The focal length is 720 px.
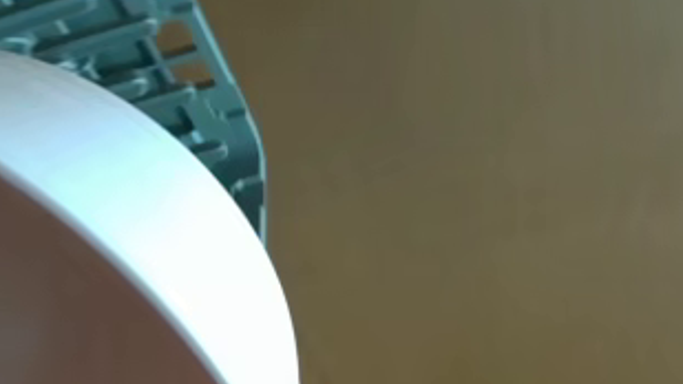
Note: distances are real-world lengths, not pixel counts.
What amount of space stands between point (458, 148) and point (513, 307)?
0.30 metres

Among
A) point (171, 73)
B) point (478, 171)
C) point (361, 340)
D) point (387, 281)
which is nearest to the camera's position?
point (171, 73)

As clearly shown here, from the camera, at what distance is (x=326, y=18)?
57.6 centimetres

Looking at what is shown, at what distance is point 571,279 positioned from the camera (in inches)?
33.85

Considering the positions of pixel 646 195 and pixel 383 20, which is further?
pixel 646 195

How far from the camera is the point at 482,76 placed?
24.58 inches

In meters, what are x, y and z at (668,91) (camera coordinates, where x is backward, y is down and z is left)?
(-0.647, -0.087, -0.285)

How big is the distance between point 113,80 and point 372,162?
28.5 centimetres

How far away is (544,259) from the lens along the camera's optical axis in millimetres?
826

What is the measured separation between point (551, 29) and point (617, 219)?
0.896 ft

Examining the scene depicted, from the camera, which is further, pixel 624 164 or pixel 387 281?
pixel 387 281

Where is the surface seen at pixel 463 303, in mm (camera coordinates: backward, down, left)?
(-887, 138, -148)

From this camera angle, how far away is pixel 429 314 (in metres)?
0.90

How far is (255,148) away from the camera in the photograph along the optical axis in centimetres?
53.9

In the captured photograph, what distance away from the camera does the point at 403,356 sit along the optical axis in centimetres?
98.2

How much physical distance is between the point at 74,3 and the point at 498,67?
0.35 meters

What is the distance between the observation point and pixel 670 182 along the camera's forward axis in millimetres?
738

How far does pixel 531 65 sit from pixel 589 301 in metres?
0.40

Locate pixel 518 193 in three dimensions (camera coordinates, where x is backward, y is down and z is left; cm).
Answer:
(-73.8, 0.2, -17.8)

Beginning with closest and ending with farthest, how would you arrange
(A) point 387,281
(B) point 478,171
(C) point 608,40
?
(C) point 608,40 → (B) point 478,171 → (A) point 387,281

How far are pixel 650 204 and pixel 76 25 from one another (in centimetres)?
59.0

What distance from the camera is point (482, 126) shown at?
0.67m

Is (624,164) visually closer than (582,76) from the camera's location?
No
